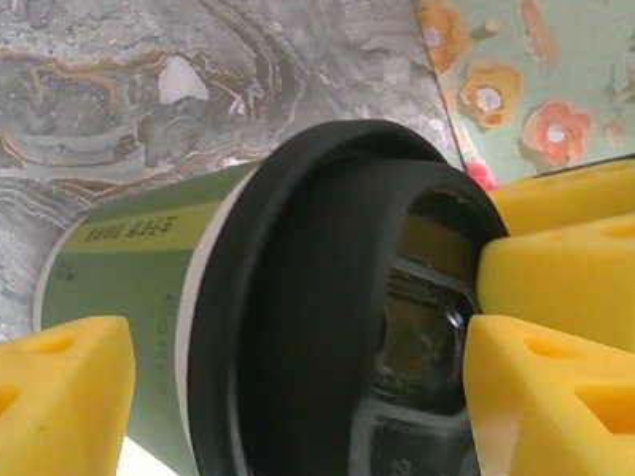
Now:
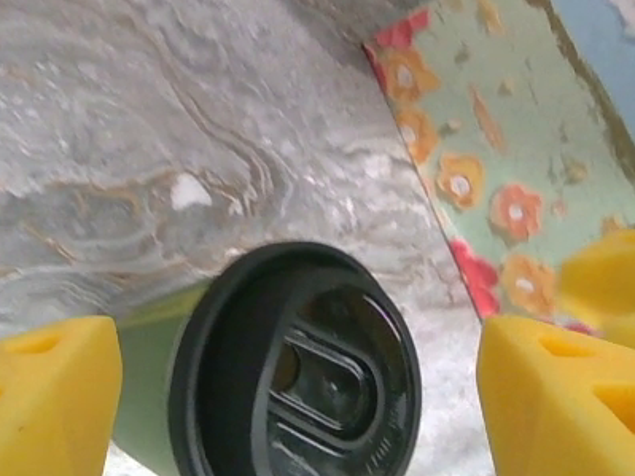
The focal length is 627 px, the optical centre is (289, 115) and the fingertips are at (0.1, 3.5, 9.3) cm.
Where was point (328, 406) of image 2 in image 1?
[421, 368]
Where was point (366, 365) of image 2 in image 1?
[467, 303]
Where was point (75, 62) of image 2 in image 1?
out of view
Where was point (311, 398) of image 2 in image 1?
[400, 361]
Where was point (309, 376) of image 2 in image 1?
[398, 329]
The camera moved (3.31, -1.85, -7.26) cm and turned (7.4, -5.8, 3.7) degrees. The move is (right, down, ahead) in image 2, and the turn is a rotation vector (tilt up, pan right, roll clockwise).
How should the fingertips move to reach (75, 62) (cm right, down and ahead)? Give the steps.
Same point in image 1: out of view, so can't triangulate
Depth ~ 29.2 cm
Right of the camera = (x - centre x) * depth / focal length = (75 - 289) * 29.2 / 627 = -10.0 cm
Down from the camera = (y - centre y) * depth / focal length = (62 - 115) * 29.2 / 627 = -2.5 cm
From the fingertips = (right, down, depth) - fingertips = (-10.0, -2.5, 29.2) - (0.1, 3.5, 9.3) = (-10.1, -6.0, 19.9) cm
Between the fingers? no
